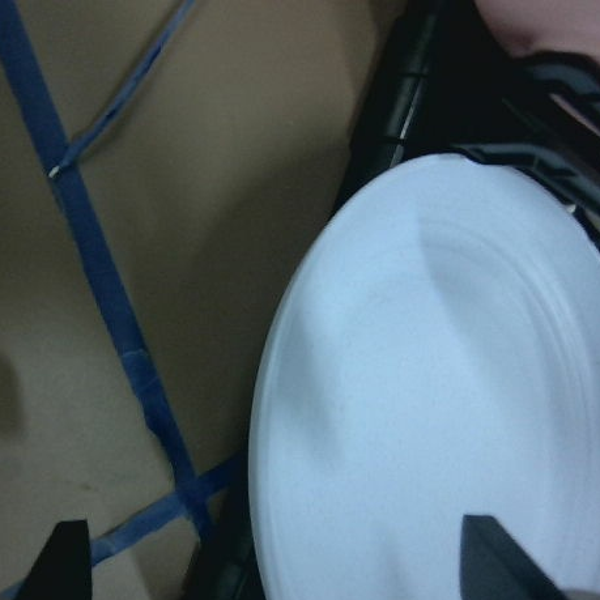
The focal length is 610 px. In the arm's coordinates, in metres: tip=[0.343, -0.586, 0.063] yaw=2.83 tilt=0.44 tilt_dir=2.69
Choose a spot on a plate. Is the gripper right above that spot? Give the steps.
Plate: at (447, 375)
Where the gripper would land: (185, 452)
Offset right in the picture: about 0.103 m
Offset up in the picture: about 0.019 m
Picture right, in the arm's axes = (cos(yaw), sin(yaw)) = (cos(2.83), sin(2.83)) = (-0.952, 0.307)
Picture up, in the arm's axes = (-sin(yaw), cos(yaw)) = (-0.307, -0.952)
Move = offset right * picture right + offset up * picture up = 0.103 * (-0.952, 0.307) + 0.019 * (-0.307, -0.952) = (-0.104, 0.014) m
Target = tip + move = (0.343, -0.586) + (-0.104, 0.014) = (0.239, -0.572) m
Length of the move = sqrt((-0.104)^2 + 0.014^2) = 0.105 m
Lined up (within 0.02 m)? 0.105 >= 0.02, so no
